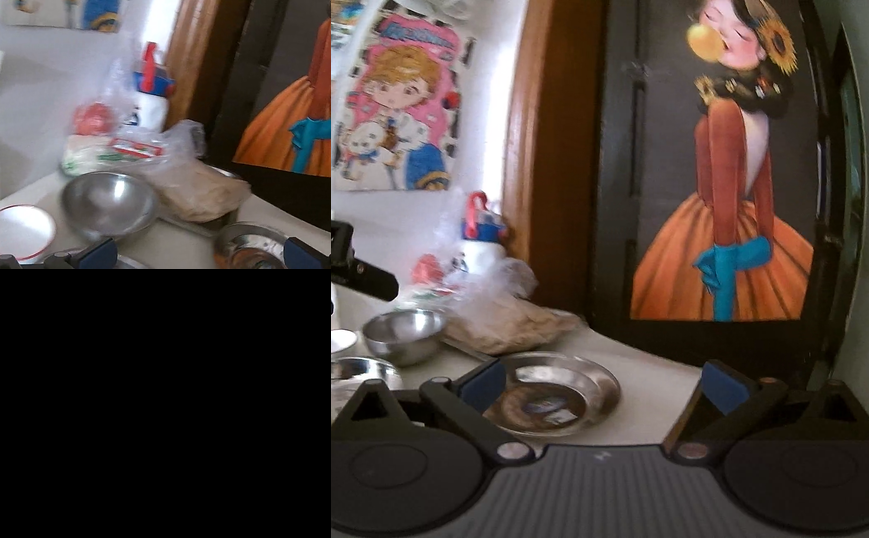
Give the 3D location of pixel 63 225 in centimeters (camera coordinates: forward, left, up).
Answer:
(31.3, 14.1, -11.6)

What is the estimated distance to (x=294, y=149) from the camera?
33.23 inches

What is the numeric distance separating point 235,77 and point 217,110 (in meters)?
0.113

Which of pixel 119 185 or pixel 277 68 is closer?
pixel 119 185

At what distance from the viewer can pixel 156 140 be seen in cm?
43.3

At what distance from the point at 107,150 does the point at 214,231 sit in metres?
0.201

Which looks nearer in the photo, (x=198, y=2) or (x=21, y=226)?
(x=21, y=226)

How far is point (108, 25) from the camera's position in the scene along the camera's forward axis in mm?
440

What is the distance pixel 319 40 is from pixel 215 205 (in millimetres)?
680

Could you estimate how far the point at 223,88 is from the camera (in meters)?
0.726

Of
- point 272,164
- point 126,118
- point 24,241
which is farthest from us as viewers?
point 272,164

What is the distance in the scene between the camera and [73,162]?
380mm

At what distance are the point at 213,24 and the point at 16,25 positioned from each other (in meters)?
0.368

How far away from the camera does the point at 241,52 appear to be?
0.690 m

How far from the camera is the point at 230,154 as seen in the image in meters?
0.820

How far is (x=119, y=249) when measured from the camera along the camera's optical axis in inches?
11.66

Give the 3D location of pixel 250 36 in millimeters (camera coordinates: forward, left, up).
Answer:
(673, -231, 287)

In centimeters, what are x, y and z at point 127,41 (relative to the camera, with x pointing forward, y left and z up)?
(49.1, 7.8, 18.8)

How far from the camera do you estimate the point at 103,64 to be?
46.8 cm

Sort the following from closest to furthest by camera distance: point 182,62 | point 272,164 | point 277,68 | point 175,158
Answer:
1. point 175,158
2. point 182,62
3. point 277,68
4. point 272,164

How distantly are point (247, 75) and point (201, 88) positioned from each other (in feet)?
0.703

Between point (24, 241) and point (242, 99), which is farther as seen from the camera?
point (242, 99)

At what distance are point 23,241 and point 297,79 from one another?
32.38 inches
